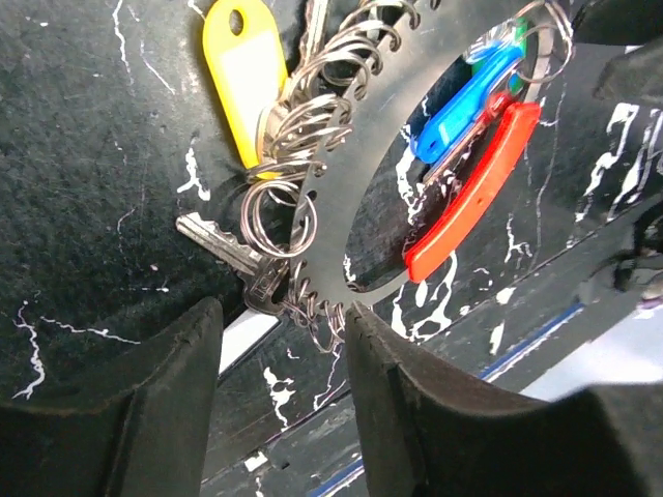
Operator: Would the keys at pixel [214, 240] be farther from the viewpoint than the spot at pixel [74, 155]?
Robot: Yes
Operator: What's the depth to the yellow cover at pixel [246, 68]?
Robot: Approximately 11.1 centimeters
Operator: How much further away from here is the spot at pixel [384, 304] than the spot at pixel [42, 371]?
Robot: Approximately 7.9 centimeters
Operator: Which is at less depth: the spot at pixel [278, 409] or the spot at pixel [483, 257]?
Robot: The spot at pixel [278, 409]
